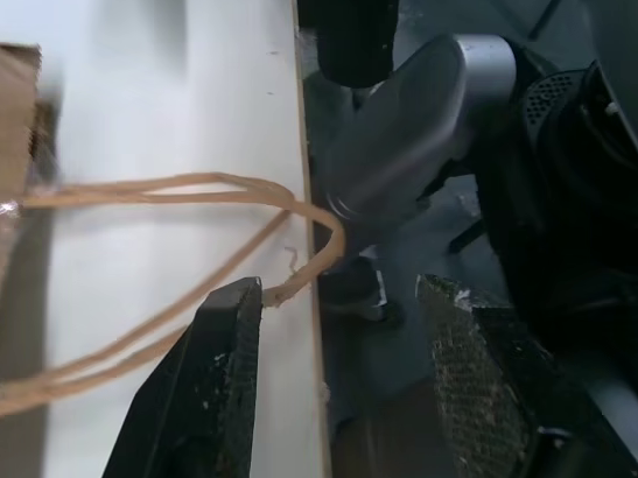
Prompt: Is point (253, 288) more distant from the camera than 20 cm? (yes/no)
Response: no

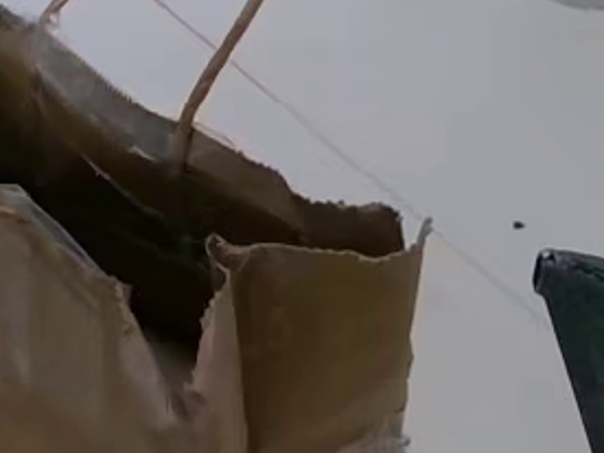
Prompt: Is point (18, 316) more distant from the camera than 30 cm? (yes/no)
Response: no

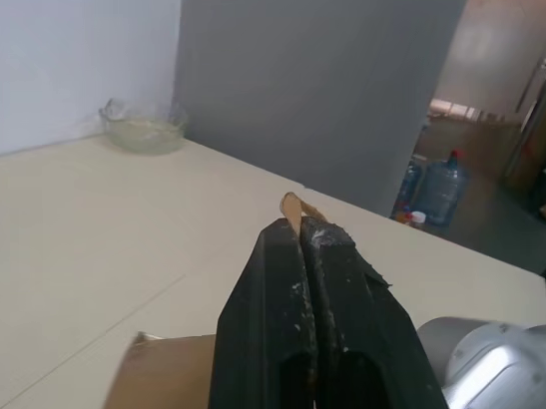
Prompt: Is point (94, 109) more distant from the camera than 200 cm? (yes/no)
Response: no

